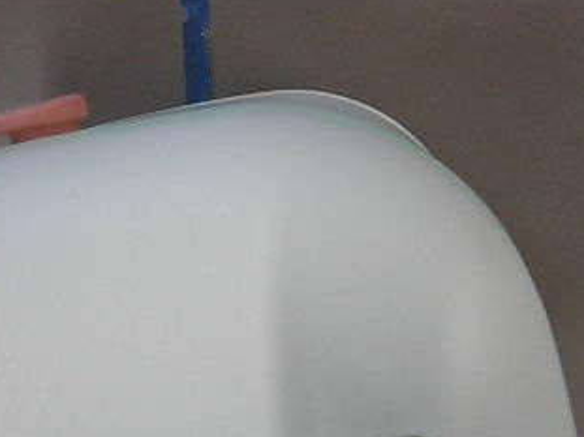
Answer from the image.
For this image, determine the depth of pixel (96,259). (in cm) 15.3 centimeters
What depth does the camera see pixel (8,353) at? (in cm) 15.5 centimeters
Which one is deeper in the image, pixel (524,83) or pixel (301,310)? pixel (524,83)
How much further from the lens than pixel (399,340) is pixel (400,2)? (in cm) 15.3 centimeters
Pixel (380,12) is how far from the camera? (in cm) 30.6 centimeters
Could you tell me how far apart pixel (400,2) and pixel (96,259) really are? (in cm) 18.8 centimeters
